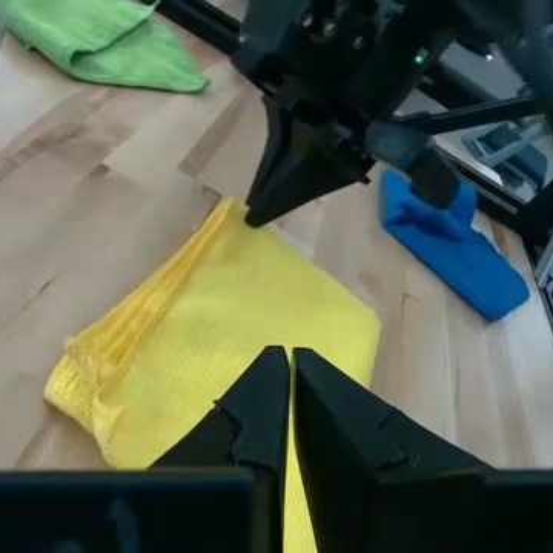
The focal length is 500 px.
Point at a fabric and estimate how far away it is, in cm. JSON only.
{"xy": [435, 232], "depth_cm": 47.0}
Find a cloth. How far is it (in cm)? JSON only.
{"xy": [237, 298], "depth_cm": 29.9}
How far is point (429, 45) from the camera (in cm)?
25.9
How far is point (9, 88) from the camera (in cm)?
34.0
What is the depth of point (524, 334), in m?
0.430
